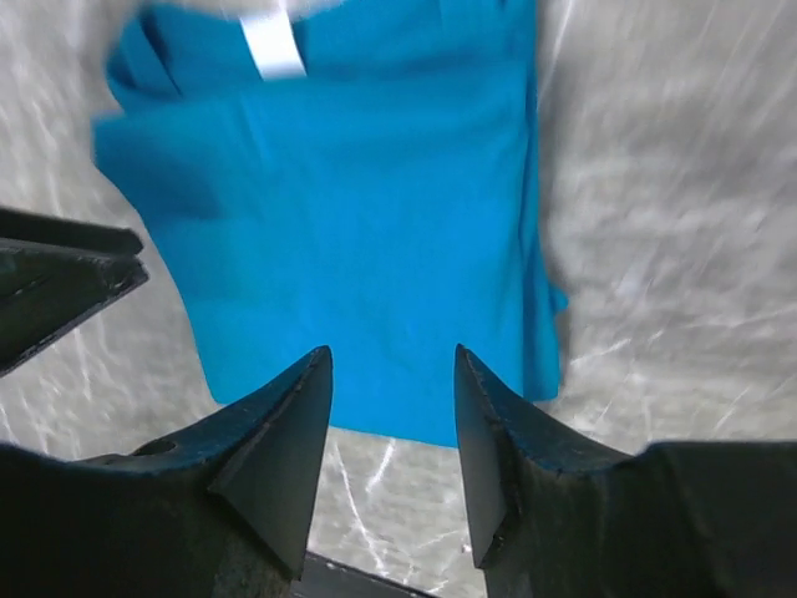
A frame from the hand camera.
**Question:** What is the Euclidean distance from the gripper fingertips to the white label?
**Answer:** 0.167 meters

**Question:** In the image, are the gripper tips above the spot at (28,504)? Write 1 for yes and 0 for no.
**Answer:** 1

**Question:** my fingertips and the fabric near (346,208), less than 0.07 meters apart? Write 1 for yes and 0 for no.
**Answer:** 0

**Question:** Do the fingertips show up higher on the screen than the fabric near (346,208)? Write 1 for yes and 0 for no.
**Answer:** 0

